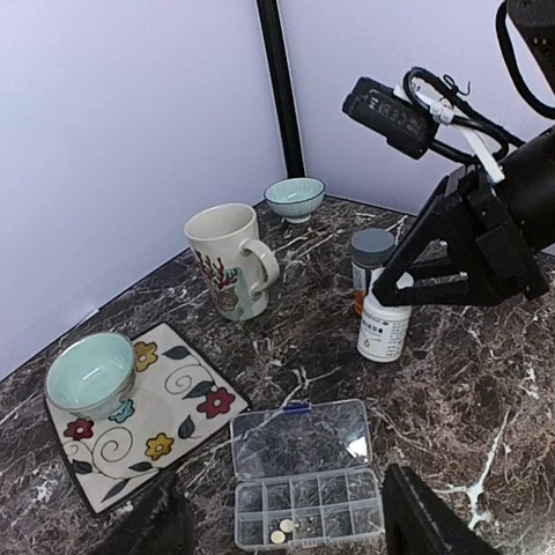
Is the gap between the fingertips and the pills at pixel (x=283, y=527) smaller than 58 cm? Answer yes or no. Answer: yes
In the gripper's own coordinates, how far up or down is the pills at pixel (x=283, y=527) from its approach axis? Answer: down: 23.3 cm
